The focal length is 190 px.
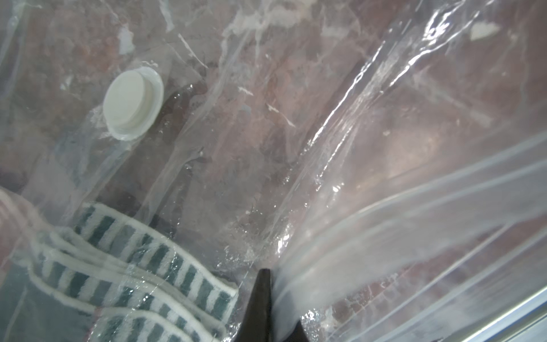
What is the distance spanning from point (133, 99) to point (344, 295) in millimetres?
224

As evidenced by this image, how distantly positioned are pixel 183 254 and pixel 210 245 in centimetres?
2.3

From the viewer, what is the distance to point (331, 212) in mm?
147

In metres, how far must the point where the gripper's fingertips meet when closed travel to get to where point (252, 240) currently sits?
0.066

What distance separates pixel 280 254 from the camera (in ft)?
0.516

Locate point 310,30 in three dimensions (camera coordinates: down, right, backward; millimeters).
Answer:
(-89, 26, -130)

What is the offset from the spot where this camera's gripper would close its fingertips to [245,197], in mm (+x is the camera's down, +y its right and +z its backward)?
(-29, -22, -59)

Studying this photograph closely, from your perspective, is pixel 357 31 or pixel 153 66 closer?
pixel 357 31

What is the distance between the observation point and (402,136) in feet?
0.435

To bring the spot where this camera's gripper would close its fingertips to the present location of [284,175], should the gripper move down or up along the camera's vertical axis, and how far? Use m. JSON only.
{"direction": "up", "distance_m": 0.046}

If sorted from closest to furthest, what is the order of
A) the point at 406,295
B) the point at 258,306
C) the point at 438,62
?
the point at 258,306, the point at 438,62, the point at 406,295

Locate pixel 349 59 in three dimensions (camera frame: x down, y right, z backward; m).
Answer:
(-0.070, 0.052, -0.129)

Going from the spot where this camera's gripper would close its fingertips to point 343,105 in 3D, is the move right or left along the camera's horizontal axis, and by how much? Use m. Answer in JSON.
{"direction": "right", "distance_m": 0.050}

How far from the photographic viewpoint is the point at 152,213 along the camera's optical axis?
16.7 cm

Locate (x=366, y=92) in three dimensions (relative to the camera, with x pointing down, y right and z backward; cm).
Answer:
(-4.9, 6.5, -13.1)

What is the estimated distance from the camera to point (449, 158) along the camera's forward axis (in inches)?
5.14

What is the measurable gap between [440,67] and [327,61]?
7.2 cm

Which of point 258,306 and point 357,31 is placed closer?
point 258,306

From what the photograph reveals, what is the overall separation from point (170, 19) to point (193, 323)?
0.218 meters

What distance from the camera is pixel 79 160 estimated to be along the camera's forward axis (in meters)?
0.170

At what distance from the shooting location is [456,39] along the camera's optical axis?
0.120 m

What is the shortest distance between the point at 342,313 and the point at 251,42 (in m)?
0.209

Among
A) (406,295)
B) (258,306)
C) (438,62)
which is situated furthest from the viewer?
(406,295)

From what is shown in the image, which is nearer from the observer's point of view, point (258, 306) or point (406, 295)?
point (258, 306)

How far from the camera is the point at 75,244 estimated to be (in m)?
0.144

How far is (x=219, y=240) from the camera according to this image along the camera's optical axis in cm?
16.3

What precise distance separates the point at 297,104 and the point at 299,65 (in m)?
0.025
